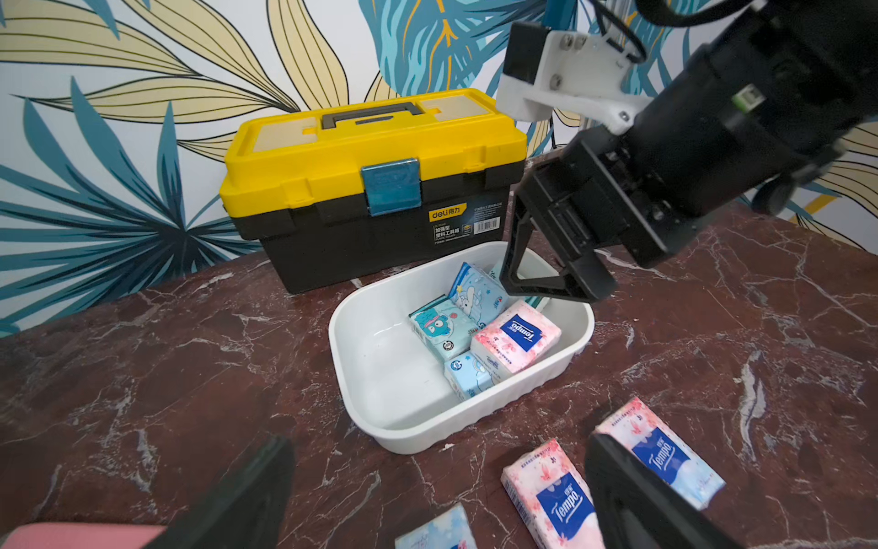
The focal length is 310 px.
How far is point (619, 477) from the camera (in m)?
0.08
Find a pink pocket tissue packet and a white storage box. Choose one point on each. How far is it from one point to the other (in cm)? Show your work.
Pink pocket tissue packet: pixel (522, 334), depth ≈ 29.2 cm
White storage box: pixel (404, 405), depth ≈ 30.7 cm
Difference across the image ≈ 13.3 cm
Depth difference = 30.7 − 29.2 = 1.5 cm
Straight-line distance = √(difference across the image² + depth difference²) = √(13.3² + 1.5²) = 13.4 cm
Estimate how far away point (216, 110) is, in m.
0.42
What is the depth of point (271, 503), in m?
0.08
